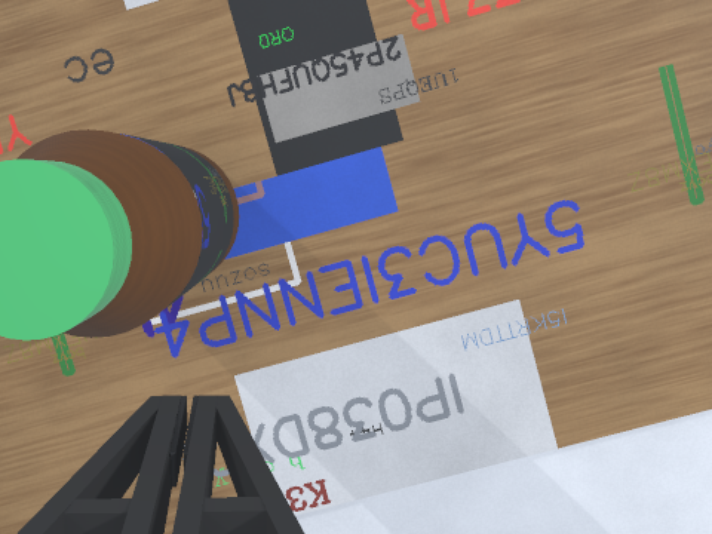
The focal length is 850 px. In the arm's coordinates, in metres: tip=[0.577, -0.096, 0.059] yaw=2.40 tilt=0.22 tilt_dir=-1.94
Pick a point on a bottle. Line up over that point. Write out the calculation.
Bottle: at (83, 235)
Spot straight below the gripper: (273, 275)
Error right in the picture ≈ -0.022 m
Error up in the picture ≈ 0.022 m
Picture right, in the arm's axes = (cos(yaw), sin(yaw)) = (cos(2.40), sin(2.40)) = (-0.737, 0.675)
Picture up, in the arm's axes = (-sin(yaw), cos(yaw)) = (-0.675, -0.737)
Move = error right · picture right + error up · picture up = -0.022 · (-0.737, 0.675) + 0.022 · (-0.675, -0.737) = (0.001, -0.031) m
Goal = tip + move = (0.577, -0.096) + (0.001, -0.031) = (0.578, -0.127) m
Distance to move = √(0.001² + (-0.031)²) = 0.031 m
Already lined up (within 0.02 m)? 0.031 ≥ 0.02, so no
